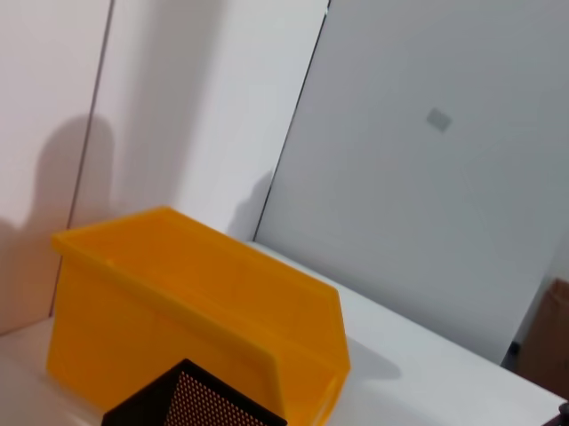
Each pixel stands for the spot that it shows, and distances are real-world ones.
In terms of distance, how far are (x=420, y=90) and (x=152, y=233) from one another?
43.1 cm

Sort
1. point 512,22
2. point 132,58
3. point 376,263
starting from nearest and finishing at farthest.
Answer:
point 132,58, point 512,22, point 376,263

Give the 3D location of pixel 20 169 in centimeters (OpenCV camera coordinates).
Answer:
(-19.0, -3.4, 40.5)

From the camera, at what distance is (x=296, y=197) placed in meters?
0.824

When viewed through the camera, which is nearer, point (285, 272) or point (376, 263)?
point (285, 272)

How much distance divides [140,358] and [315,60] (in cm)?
53.2

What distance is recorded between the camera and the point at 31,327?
474 mm

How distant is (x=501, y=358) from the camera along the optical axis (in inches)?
29.45

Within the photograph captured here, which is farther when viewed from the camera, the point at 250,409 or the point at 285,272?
the point at 285,272

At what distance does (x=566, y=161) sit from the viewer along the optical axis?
0.680m

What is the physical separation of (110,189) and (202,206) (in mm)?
178

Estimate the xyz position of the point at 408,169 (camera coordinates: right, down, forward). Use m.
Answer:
(0.180, -0.065, 0.754)

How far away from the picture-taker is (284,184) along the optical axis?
2.718ft

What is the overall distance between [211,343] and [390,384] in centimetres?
29.3

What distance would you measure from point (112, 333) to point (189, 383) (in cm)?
9.6

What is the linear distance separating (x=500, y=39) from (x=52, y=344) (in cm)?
61.2

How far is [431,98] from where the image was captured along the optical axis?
2.383 ft

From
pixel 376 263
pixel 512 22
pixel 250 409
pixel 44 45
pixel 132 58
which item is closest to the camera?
pixel 250 409

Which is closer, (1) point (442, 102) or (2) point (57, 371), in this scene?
(2) point (57, 371)

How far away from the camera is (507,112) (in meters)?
0.695

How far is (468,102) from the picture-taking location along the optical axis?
71.0 centimetres

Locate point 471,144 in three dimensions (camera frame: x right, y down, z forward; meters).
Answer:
(0.254, -0.094, 0.718)

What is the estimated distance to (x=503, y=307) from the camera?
2.420 ft
